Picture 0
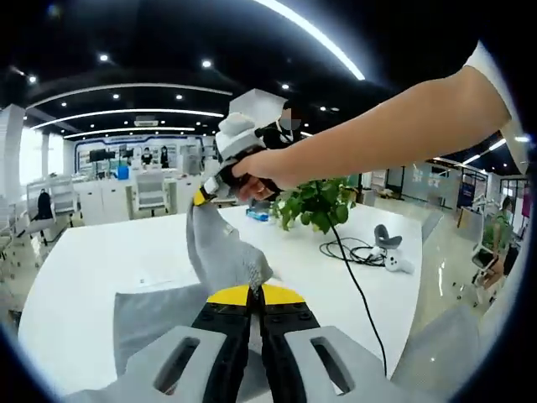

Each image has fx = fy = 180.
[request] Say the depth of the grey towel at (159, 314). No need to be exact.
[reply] 0.30 m
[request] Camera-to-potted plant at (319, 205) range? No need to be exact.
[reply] 0.74 m
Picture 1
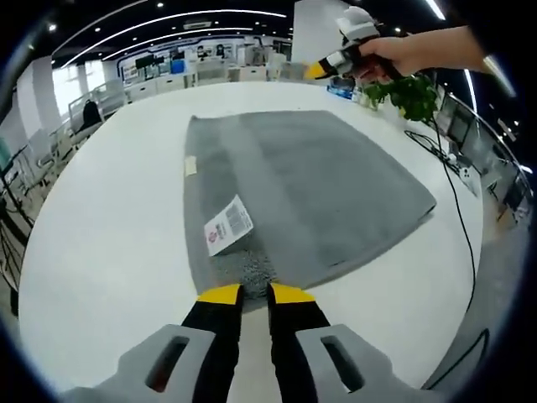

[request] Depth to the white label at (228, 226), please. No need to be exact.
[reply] 0.15 m
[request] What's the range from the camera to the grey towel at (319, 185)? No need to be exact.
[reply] 0.21 m
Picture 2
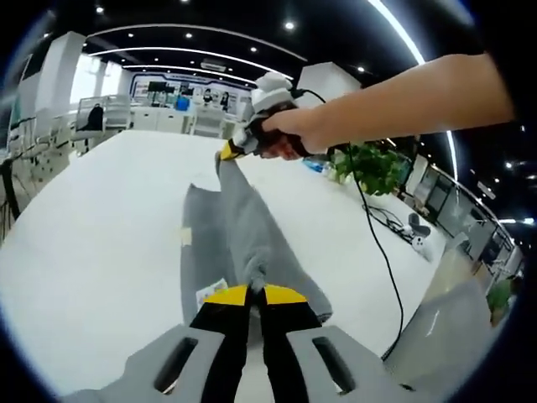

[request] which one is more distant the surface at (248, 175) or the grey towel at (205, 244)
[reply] the surface at (248, 175)
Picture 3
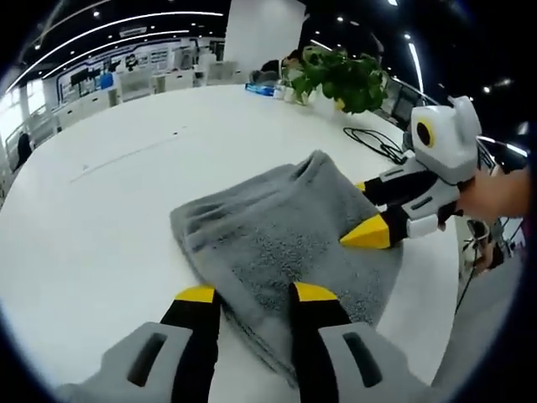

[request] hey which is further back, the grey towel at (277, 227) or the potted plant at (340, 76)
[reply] the potted plant
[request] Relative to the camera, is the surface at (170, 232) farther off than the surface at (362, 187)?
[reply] no
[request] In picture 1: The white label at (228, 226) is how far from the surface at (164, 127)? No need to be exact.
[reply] 0.34 m
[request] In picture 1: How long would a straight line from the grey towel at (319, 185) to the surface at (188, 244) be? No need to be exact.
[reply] 0.16 m
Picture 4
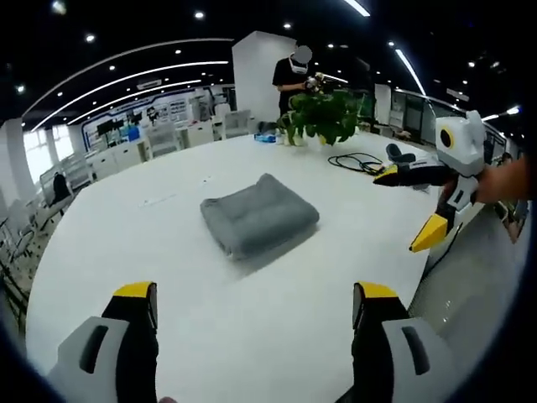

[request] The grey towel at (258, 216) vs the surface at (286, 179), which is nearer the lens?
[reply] the grey towel at (258, 216)
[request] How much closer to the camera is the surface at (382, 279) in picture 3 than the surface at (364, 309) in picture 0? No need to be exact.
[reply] 0.24 m
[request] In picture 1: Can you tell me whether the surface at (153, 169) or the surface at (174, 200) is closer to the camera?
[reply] the surface at (174, 200)
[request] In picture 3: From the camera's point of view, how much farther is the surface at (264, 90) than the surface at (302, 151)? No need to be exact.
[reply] 0.34 m
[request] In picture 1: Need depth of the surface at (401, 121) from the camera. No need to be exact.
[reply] 0.57 m
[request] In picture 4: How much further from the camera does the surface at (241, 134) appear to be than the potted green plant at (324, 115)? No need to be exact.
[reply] 2.03 m
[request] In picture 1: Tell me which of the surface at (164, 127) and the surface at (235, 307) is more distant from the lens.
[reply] the surface at (164, 127)
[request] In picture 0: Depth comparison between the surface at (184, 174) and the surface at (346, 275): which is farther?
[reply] the surface at (184, 174)
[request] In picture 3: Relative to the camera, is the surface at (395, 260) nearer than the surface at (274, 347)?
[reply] no
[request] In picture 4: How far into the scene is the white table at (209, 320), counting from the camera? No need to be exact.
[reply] 0.19 m
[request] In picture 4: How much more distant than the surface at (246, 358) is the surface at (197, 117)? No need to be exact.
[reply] 2.61 m
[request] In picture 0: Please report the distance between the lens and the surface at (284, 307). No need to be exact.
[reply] 0.08 m
